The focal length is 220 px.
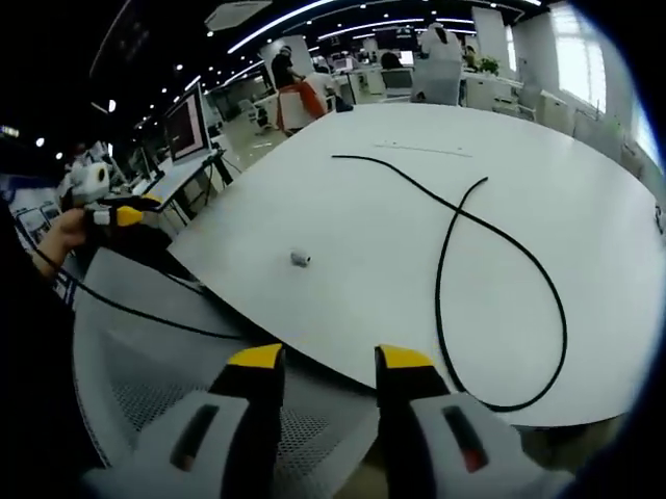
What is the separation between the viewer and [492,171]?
15.76 inches

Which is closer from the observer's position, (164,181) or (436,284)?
(436,284)

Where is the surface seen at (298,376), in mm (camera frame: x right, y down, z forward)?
(-44, 156, 239)

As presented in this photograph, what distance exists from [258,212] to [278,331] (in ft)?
1.057

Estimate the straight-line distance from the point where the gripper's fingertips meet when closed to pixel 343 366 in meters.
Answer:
0.134

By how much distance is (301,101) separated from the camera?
2.194m

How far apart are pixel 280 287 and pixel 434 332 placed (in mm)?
237

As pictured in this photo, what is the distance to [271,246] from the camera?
41.2cm

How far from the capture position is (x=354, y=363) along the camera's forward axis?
0.236 metres

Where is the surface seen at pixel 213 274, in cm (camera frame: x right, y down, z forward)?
(-24.8, 4.9, 40.6)

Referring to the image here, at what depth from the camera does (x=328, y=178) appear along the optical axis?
53.0 cm

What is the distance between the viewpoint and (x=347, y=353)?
9.67 inches

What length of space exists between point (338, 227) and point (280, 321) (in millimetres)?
197

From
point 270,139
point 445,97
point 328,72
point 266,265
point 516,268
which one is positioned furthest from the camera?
point 270,139

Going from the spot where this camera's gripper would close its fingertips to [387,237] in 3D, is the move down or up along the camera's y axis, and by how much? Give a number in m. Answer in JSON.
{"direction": "up", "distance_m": 0.085}

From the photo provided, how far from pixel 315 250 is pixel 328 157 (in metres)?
0.372

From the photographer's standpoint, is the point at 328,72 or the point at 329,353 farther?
the point at 328,72

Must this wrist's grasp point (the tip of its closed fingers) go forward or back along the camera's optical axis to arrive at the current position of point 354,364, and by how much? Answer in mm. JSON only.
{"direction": "forward", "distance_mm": 110}

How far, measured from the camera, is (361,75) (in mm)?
3893

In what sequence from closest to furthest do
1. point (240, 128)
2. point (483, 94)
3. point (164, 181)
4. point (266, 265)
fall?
point (266, 265) → point (164, 181) → point (483, 94) → point (240, 128)

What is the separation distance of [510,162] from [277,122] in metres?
2.852

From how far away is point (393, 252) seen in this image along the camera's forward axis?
1.083 feet

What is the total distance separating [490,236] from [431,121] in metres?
0.621

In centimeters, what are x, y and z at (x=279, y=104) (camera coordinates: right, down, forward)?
(-69.4, -188.1, 229.4)

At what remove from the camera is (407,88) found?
1949 mm

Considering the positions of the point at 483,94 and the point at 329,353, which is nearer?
the point at 329,353

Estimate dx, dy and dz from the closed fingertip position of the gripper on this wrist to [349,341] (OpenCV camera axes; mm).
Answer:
(15, 50, 131)
